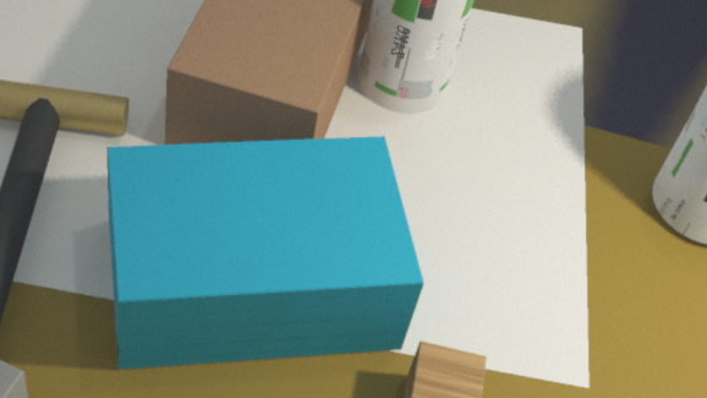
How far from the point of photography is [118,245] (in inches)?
25.06

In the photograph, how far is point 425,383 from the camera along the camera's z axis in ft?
2.13

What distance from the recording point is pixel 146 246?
639mm

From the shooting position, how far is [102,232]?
730 millimetres

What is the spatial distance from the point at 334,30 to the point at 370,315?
21.0cm

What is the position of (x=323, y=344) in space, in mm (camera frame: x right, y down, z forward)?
(-18, 88, 686)

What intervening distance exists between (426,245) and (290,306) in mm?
147

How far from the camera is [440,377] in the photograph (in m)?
0.65

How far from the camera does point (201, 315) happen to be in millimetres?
638

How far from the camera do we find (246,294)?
0.63m

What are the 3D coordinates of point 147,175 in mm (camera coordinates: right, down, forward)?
(-122, -14, 672)

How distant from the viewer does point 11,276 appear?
2.225 ft

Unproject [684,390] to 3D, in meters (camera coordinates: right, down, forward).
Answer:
(0.205, 0.119, 0.721)

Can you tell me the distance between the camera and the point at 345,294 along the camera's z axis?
64.8cm

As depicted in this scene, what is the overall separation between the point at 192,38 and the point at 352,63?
0.15 meters

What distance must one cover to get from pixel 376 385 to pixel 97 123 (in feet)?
0.86
